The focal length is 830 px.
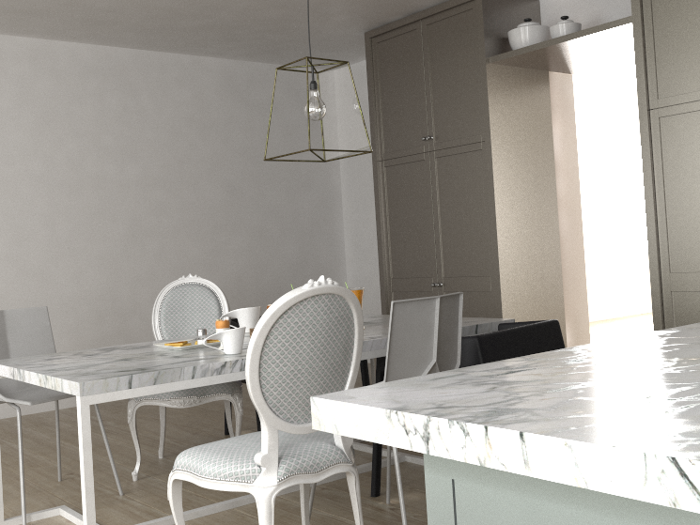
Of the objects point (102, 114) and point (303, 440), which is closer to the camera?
point (303, 440)

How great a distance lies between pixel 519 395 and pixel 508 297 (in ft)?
13.3

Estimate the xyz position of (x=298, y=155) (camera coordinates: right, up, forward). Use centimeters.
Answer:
(-41, 84, 651)

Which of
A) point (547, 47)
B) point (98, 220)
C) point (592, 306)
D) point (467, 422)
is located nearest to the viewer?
point (467, 422)

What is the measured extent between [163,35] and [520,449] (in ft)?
16.7

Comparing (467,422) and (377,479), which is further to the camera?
(377,479)

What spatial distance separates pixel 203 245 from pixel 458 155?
6.54 ft

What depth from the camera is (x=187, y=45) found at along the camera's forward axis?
5.66 meters

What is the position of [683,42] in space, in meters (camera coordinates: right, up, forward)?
(1.56, 1.03, 3.94)

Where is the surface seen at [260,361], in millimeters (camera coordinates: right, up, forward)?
(-219, -241, 2042)

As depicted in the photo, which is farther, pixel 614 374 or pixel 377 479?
pixel 377 479

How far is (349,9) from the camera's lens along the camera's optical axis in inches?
200

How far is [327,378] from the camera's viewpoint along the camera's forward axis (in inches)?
85.3

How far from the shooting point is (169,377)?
7.81 ft

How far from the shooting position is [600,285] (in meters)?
8.98

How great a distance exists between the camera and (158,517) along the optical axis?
2.92m

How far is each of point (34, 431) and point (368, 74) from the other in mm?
3078

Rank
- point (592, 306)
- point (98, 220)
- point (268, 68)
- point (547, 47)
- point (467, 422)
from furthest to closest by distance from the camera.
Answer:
point (592, 306)
point (268, 68)
point (98, 220)
point (547, 47)
point (467, 422)

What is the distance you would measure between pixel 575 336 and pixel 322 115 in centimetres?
283

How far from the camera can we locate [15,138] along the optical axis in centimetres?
513

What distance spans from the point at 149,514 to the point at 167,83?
361 centimetres

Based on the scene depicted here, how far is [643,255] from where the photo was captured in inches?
374

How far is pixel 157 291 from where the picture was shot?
572cm
